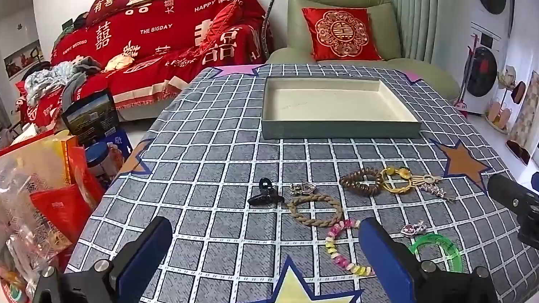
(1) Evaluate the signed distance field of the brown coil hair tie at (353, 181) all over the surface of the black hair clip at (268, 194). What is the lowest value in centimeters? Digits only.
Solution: 7.6
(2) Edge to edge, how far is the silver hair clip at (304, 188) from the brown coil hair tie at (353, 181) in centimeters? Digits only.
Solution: 3.3
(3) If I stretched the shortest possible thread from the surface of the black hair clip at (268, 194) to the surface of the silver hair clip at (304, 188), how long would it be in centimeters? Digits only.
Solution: 1.7
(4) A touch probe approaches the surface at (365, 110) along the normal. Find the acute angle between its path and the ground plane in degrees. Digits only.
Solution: 89
